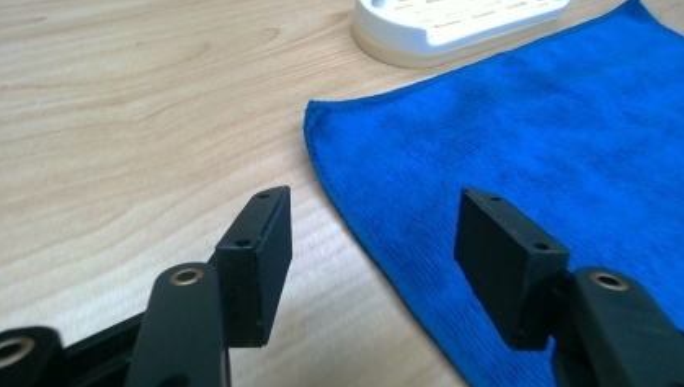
**If I'm looking through this camera, how far away is the surface at x=332, y=180?**
0.153 m.

**If I'm looking through this camera, how far away is the surface at x=361, y=348?**
0.117 m.

**If I'm looking through this camera, how far away is the surface at x=131, y=240?**
0.130 m.

**If I'm looking through this camera, how far away is the surface at x=630, y=133?**
0.191 m.

**If I'm looking through this camera, how far away is the surface at x=599, y=222?**
0.155 m.

**If I'm looking through this camera, how far away is the surface at x=71, y=74?**
0.177 m.

**Work out how far the surface at x=614, y=173 is from the camera's viewpoint.**
0.172 m.

